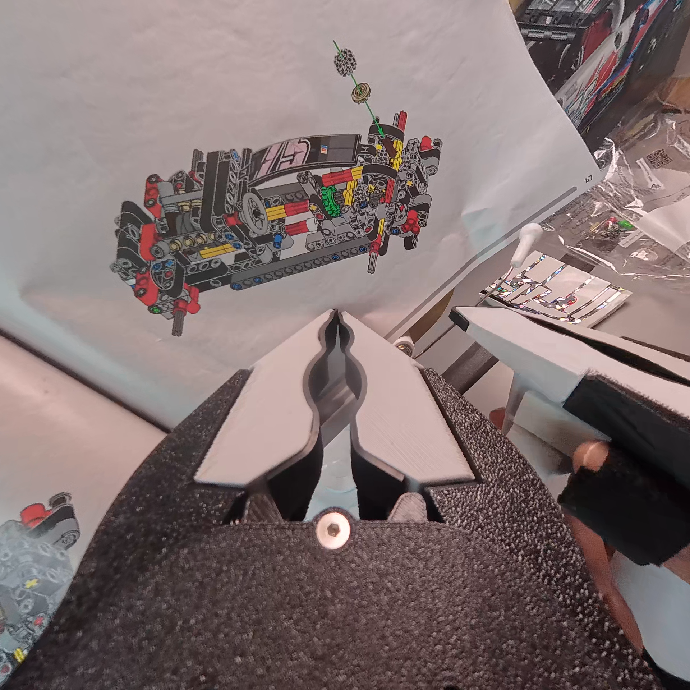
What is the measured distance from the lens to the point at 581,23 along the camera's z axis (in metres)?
0.23

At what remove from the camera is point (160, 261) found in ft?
0.38

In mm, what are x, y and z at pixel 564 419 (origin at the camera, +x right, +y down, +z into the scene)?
(80, 27, 105)

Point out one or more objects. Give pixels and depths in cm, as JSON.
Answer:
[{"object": "instruction booklet", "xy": [261, 111], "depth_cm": 11.7}]

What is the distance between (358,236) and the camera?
0.463ft

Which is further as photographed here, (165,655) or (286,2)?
(286,2)

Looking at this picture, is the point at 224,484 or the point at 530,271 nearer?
the point at 224,484

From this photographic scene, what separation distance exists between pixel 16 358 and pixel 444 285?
19.0cm

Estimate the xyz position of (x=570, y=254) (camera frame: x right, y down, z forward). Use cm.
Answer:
(24.4, -9.8, 31.4)

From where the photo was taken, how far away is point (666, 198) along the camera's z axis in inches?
10.61

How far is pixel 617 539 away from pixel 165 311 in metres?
0.17

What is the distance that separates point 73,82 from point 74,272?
0.06 m

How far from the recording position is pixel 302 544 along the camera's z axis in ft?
0.16

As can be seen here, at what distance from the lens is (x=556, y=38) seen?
233 millimetres

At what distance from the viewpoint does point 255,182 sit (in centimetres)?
12.2

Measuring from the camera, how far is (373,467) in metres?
0.07

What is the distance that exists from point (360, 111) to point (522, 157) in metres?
0.09

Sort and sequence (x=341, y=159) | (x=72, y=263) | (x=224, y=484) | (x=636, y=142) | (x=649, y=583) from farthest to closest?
(x=636, y=142) → (x=649, y=583) → (x=341, y=159) → (x=72, y=263) → (x=224, y=484)
